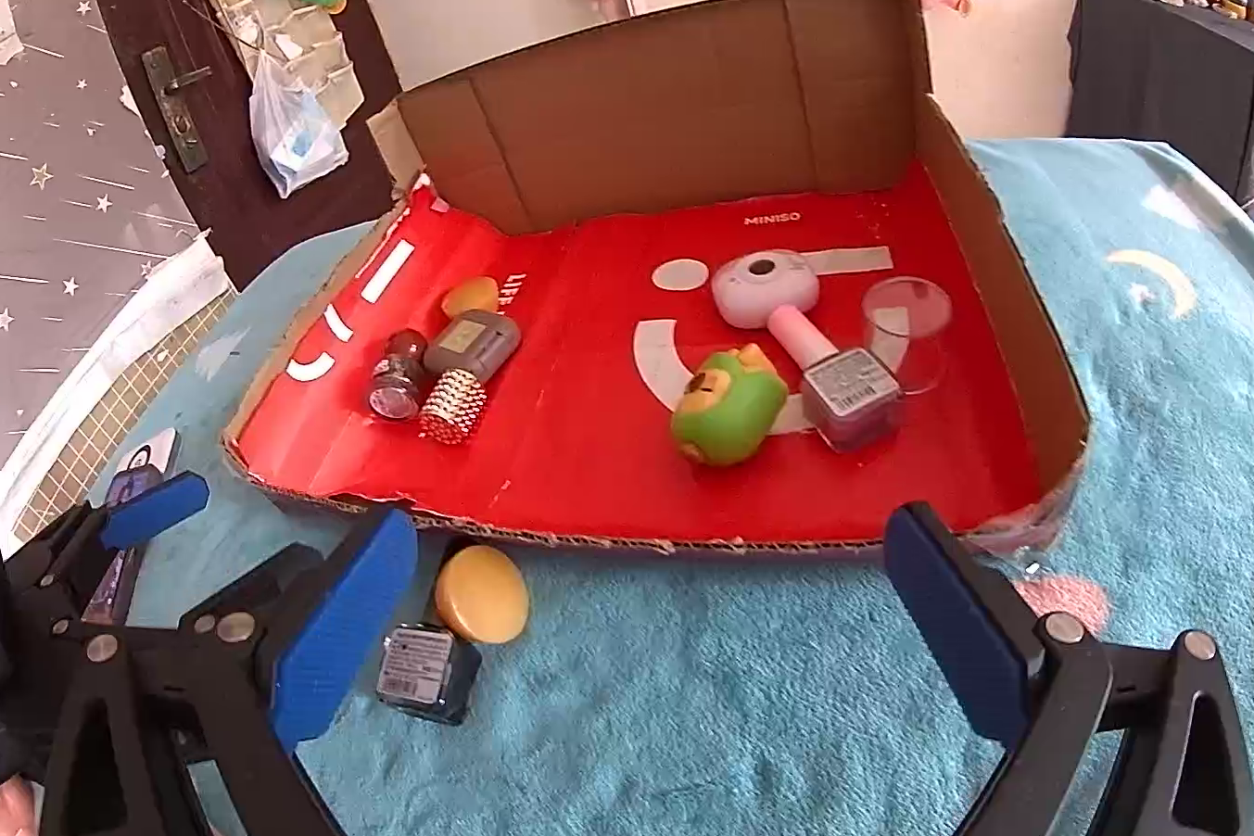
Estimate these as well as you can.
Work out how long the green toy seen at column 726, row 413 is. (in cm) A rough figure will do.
5

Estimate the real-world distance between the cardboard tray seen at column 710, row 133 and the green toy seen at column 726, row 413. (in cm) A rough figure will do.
21

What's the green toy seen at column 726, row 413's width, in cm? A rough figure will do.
3

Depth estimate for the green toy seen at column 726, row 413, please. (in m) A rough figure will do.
0.20

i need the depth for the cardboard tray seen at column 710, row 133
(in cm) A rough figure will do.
34

